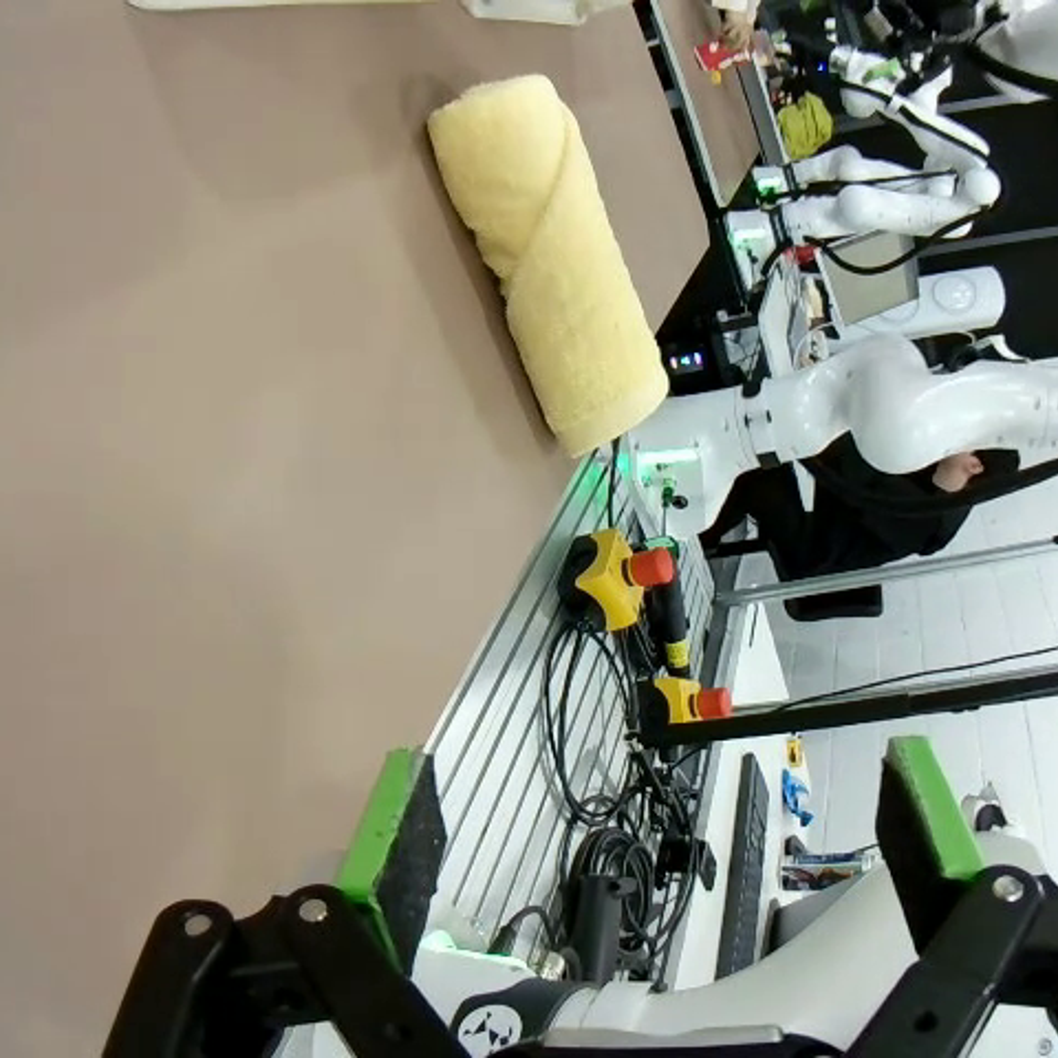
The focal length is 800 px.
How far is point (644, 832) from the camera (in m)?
0.844
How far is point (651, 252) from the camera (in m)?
0.772
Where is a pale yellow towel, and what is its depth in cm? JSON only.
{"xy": [547, 252], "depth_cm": 41.0}
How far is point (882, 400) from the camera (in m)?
0.883
